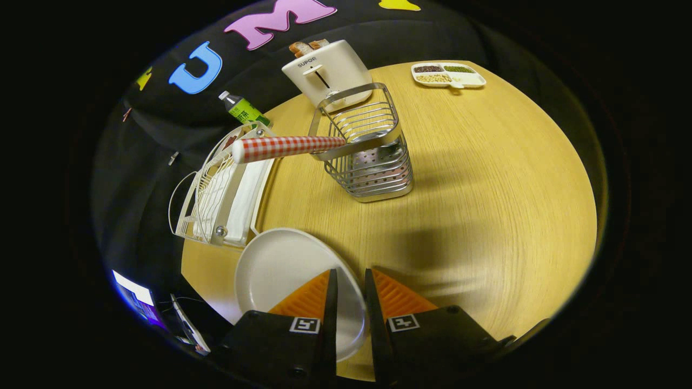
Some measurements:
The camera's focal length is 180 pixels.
The camera's distance to the table at (486, 162) comes out to 15.0 cm.
From the lens, the point at (262, 199) is about 28.4 cm away.
Between the point at (218, 131) and the point at (232, 196), the one closer to the camera is the point at (232, 196).
The range from the camera to the point at (387, 169) is 15.0 cm.
From the viewpoint of this photo, the point at (374, 91) is 31.4 cm away.
Looking through the camera, the point at (289, 301) is about 8.9 cm away.
